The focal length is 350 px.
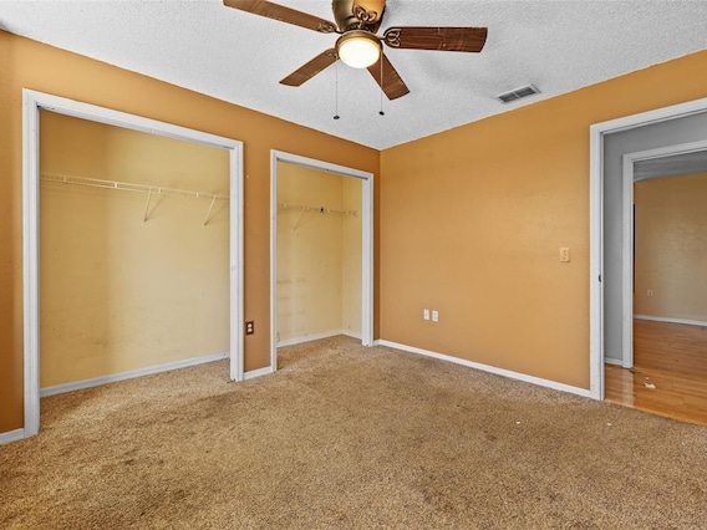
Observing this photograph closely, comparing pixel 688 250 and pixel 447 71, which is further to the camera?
pixel 688 250

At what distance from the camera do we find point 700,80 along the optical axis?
2330 mm

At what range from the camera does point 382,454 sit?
205cm

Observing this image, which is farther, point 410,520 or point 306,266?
point 306,266

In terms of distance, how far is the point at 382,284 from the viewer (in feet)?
15.2

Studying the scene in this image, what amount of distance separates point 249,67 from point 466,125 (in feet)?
7.25

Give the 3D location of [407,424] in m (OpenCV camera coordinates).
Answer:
(0.37, 1.09, 2.41)

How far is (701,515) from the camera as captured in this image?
1501 millimetres

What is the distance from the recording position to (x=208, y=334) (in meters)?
4.03

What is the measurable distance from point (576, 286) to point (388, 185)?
8.13 feet

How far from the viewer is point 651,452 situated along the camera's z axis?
2.00 m

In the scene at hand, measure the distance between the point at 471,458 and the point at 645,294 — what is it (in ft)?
20.5

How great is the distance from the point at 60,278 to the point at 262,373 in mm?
1919

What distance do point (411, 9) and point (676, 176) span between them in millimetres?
6420

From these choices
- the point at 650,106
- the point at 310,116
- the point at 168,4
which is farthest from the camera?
the point at 310,116

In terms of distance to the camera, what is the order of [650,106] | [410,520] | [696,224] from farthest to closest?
[696,224] → [650,106] → [410,520]

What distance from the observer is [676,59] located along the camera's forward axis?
2409mm

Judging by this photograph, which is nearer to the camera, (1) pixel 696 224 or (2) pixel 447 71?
(2) pixel 447 71

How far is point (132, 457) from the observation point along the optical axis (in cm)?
210

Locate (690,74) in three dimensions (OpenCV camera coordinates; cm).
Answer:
(236, -134, 237)

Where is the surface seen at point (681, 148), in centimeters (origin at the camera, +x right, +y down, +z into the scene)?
(316, -112, 326)

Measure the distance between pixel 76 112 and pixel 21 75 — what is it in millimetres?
316

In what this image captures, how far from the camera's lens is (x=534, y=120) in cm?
316
